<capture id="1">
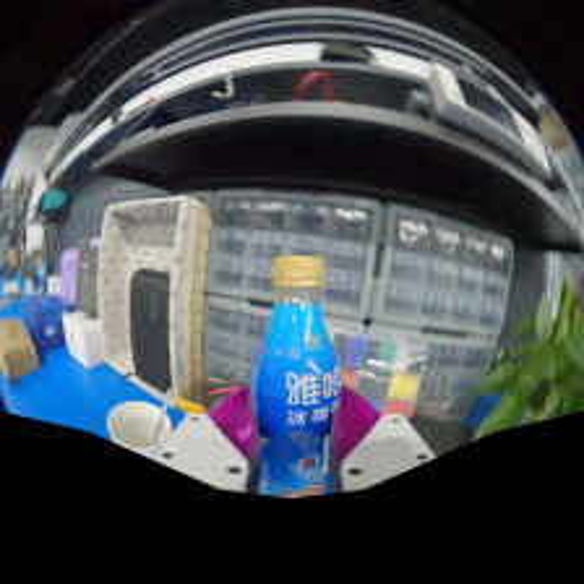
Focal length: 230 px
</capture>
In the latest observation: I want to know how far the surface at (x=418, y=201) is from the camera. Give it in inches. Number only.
16.1
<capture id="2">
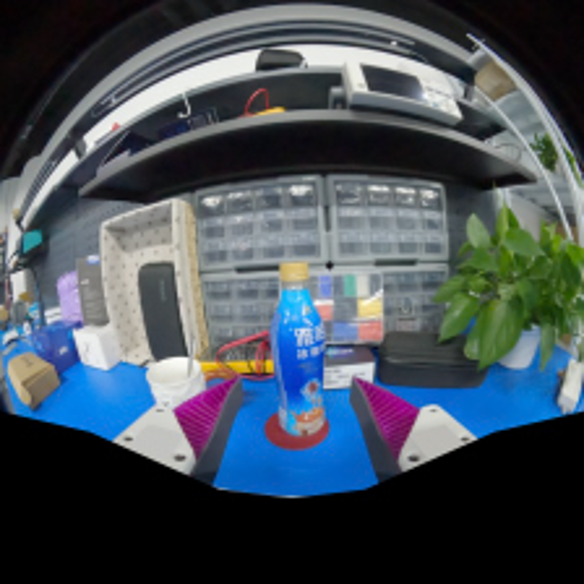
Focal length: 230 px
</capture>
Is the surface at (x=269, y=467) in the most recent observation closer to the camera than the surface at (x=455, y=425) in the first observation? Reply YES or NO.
YES.
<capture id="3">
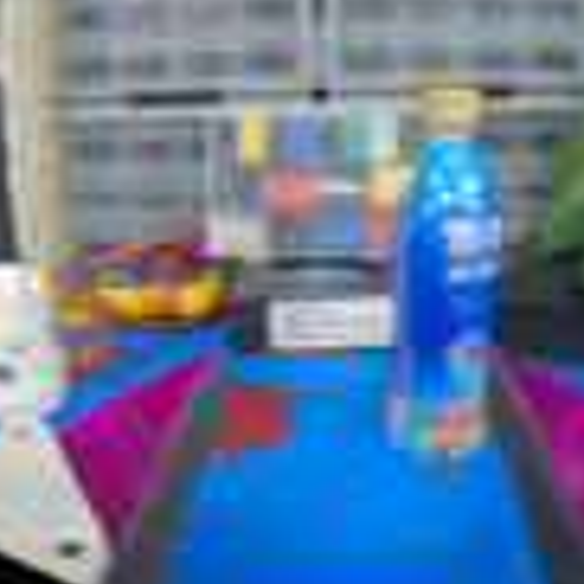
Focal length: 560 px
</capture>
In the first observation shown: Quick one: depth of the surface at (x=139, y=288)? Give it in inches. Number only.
12.6
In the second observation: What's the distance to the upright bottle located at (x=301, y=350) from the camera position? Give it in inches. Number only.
8.9
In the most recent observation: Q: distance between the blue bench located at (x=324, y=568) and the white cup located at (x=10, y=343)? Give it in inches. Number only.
8.9
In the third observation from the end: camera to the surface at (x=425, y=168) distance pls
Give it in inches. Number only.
10.4
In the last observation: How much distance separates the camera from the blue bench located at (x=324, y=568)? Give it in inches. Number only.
10.6
